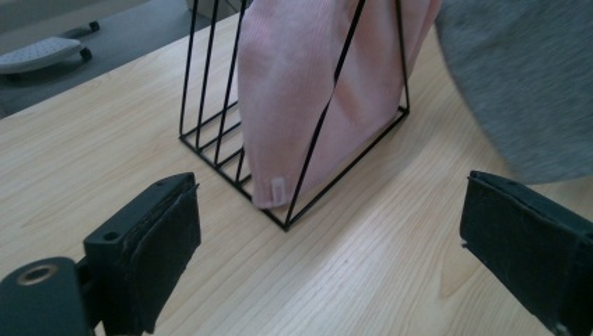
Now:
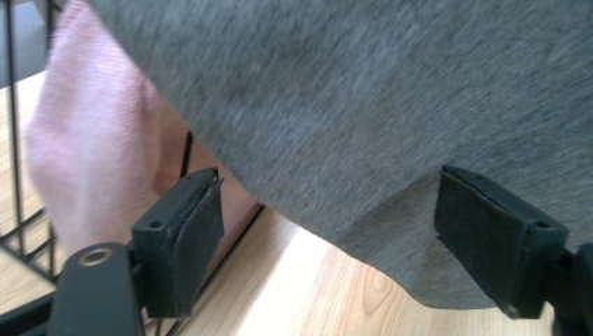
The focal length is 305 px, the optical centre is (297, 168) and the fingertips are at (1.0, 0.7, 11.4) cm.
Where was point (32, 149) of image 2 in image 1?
[246, 31]
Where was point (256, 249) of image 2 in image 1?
[371, 171]
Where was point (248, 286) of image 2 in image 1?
[357, 201]
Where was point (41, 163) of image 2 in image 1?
[250, 41]
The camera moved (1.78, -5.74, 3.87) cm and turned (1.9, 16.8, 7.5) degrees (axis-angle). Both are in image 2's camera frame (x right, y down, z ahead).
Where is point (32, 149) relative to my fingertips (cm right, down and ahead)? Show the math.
Match in image 1: (246, 31)
Lens distortion: small
Corrected for the turn = (246, 31) rotated by (-1.9, -16.8, -7.5) degrees = (129, 44)
Shift in y = 44 - 149 = -105 px
Pixels from centre = 44 - 168 = -124 px
Depth = (focal length * move down - pixels from centre * move ahead) / shift = (305 * (-5.74) - (-124) * 3.87) / (-105) = (-1750.7 - (-479.88)) / (-105) = -1270.82 / (-105) = 12.1 cm
Right of the camera = (x - centre x) * depth / focal length = (32 - 297) * 12.1 / 305 = -10.5 cm
Down from the camera = (y - centre y) * depth / focal length = (149 - 168) * 12.1 / 305 = -0.8 cm
From the fingertips = (right, down, depth) - fingertips = (-10.5, -0.8, 12.1) - (1.0, 0.7, 11.4) = (-11.5, -1.5, 0.7) cm
If I closed now, would that point be between the fingertips? no
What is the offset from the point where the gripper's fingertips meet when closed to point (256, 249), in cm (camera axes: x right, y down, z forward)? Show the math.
Match in image 1: (371, 171)
Lens distortion: small
Corrected for the turn = (371, 171) rotated by (-1.9, -16.8, -7.5) degrees = (281, 177)
Shift in y = 177 - 249 = -72 px
Pixels from centre = 177 - 168 = 9 px
Depth = (focal length * move down - pixels from centre * move ahead) / shift = (305 * (-5.74) - 9 * 3.87) / (-72) = (-1750.7 - 34.83) / (-72) = -1785.53 / (-72) = 24.8 cm
Right of the camera = (x - centre x) * depth / focal length = (256 - 297) * 24.8 / 305 = -3.3 cm
Down from the camera = (y - centre y) * depth / focal length = (249 - 168) * 24.8 / 305 = 6.6 cm
From the fingertips = (right, down, depth) - fingertips = (-3.3, 6.6, 24.8) - (1.0, 0.7, 11.4) = (-4.3, 5.9, 13.4) cm
If I closed now, would that point be between the fingertips? no
